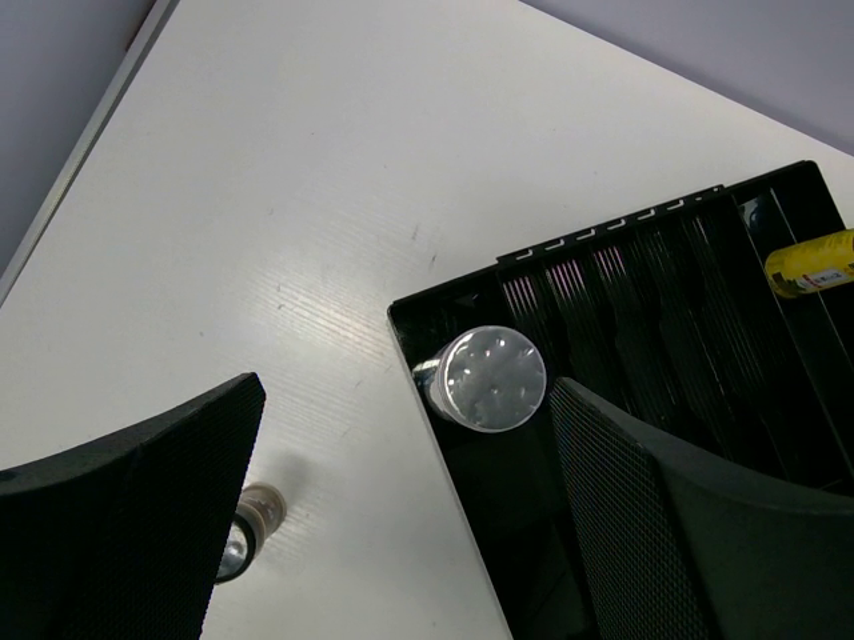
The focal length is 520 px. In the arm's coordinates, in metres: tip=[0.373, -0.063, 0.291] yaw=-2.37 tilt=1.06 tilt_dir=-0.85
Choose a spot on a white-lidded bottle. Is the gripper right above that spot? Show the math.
White-lidded bottle: pixel (494, 380)
Where the gripper would land: (386, 405)
Error right in the picture ~ 0.054 m
Error up in the picture ~ 0.010 m
Picture right, in the arm's axes = (cos(yaw), sin(yaw)) = (cos(-2.37), sin(-2.37)) = (-0.717, -0.697)
Picture up, in the arm's axes = (-sin(yaw), cos(yaw)) = (0.697, -0.717)
Move = error right * picture right + error up * picture up = 0.054 * (-0.717, -0.697) + 0.010 * (0.697, -0.717) = (-0.032, -0.045) m
New position = tip + move = (0.373, -0.063) + (-0.032, -0.045) = (0.341, -0.108) m
Distance to move = sqrt((-0.032)**2 + (-0.045)**2) = 0.055 m
Lined up (within 0.02 m)? 0.055 >= 0.02, so no
